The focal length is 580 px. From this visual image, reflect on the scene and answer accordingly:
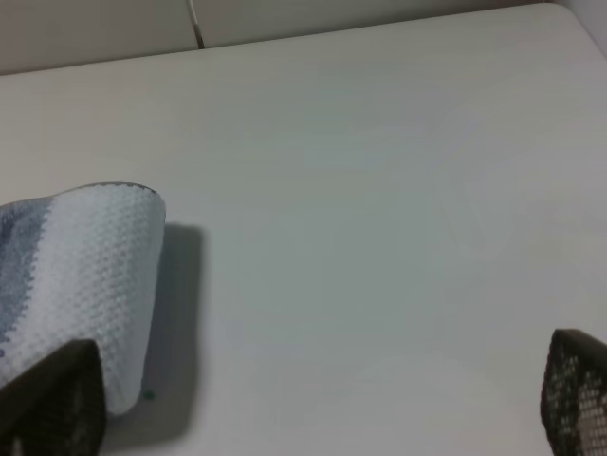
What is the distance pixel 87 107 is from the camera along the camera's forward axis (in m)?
0.609

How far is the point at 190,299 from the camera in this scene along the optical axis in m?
0.445

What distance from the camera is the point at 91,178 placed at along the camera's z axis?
53.9 cm

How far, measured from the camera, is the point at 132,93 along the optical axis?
61.9 cm

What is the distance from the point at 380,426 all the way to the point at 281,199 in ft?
0.698

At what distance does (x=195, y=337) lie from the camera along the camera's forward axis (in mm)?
423

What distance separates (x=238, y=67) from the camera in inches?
24.97

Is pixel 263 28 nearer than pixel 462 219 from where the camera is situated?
No

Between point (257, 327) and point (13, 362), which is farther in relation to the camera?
point (257, 327)

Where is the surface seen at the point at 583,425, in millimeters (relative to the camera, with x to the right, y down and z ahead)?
(54, 38, 114)

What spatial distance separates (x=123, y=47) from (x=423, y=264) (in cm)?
43.0

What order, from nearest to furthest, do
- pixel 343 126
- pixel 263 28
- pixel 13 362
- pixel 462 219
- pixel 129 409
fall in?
pixel 13 362, pixel 129 409, pixel 462 219, pixel 343 126, pixel 263 28

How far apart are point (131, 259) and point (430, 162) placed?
271 millimetres

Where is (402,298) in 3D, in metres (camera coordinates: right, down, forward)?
(0.072, 0.051, 0.430)

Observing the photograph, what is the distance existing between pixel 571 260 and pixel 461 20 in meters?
0.339

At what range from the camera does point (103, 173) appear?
1.776 ft

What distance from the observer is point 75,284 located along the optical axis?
374mm

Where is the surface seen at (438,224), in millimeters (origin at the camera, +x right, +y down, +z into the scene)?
(108, -4, 472)

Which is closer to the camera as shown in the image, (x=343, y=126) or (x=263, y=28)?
(x=343, y=126)

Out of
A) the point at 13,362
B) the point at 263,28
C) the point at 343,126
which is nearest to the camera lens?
the point at 13,362

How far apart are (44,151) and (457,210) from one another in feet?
1.297

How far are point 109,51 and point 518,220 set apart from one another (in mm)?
477

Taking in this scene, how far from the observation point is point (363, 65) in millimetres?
619
